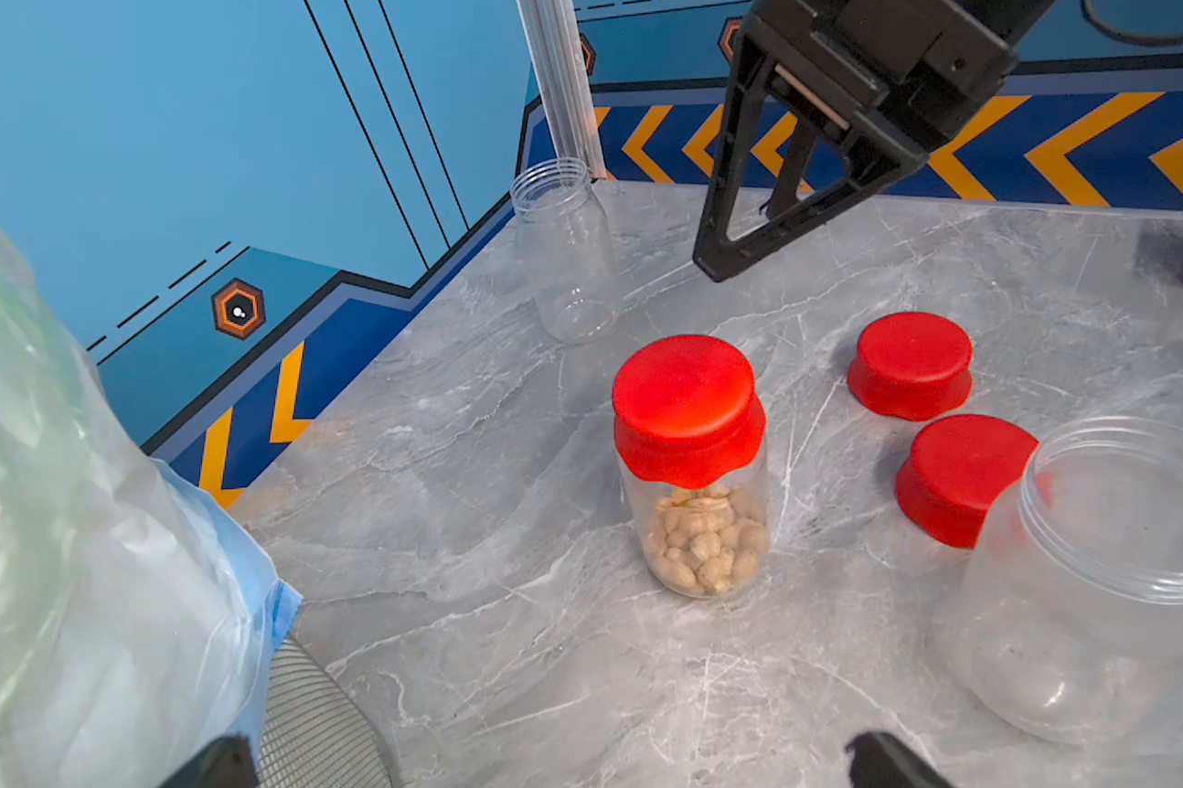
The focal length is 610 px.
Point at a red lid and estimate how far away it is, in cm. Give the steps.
Location: (687, 427)
Edge pixels: (685, 335), (692, 489)
Apparent span = sqrt((692 - 685)^2 + (489 - 335)^2) = 154 px
True span ≈ 7.1 cm
Distance from the camera = focal length * true span / apparent span = 610 * 7.1 / 154 = 28.1 cm
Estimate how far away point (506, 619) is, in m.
0.38
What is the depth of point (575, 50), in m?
0.71
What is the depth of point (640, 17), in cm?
64.9
